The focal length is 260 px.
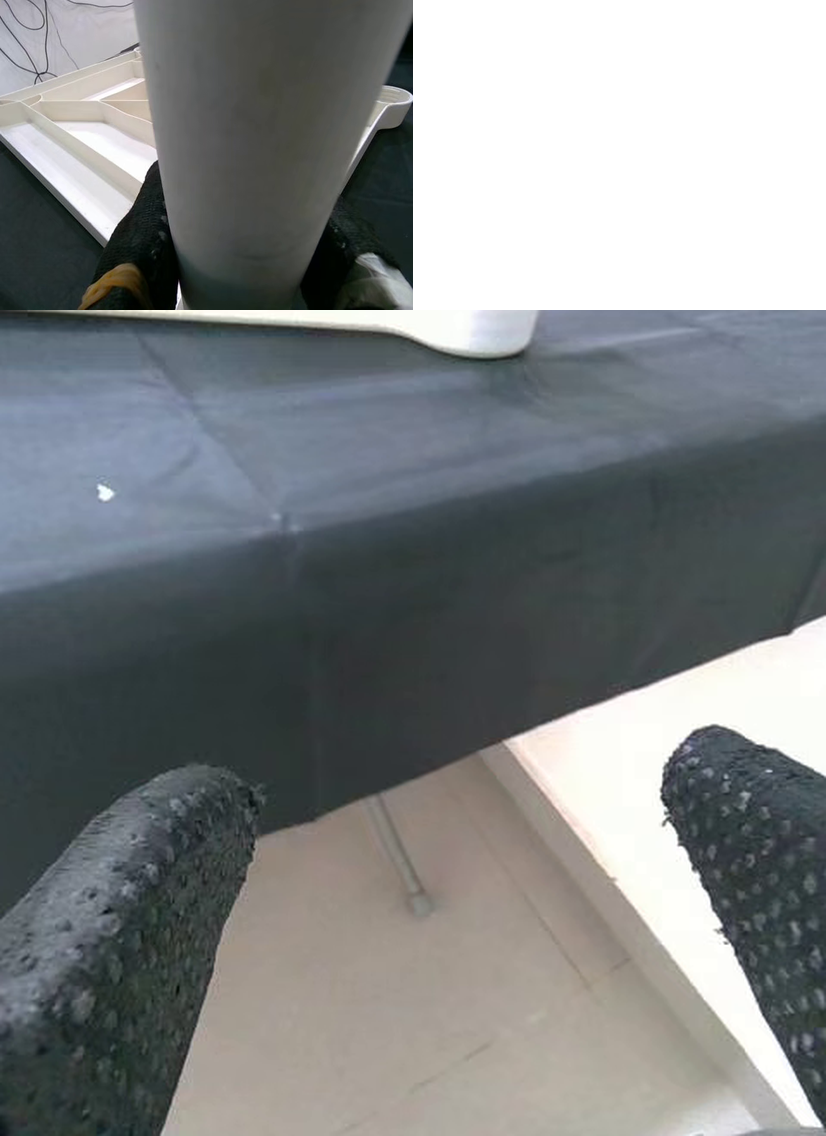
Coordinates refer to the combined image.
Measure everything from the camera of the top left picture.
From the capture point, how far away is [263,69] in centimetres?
3.8

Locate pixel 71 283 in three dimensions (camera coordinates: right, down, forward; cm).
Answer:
(-10.2, 9.9, 19.6)

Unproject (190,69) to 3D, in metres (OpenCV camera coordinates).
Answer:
(-0.003, -0.013, 0.041)

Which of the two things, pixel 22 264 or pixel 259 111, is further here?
pixel 22 264

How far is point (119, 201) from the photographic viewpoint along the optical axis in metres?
0.237

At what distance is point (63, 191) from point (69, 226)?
0.126 ft

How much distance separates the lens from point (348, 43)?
0.120 ft

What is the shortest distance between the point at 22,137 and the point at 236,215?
1.232 feet

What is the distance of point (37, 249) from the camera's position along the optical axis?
0.219 metres

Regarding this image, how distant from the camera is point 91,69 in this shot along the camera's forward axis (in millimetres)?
462

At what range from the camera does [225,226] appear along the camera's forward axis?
0.051 m

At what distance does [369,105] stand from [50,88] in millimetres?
460

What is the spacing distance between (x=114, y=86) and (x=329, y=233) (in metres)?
0.467

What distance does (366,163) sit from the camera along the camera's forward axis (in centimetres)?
26.1

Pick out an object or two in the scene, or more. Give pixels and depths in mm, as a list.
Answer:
- leg (258, 129): 43 mm

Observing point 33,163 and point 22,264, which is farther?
point 33,163

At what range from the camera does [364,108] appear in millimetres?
45

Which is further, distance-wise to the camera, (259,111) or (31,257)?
(31,257)
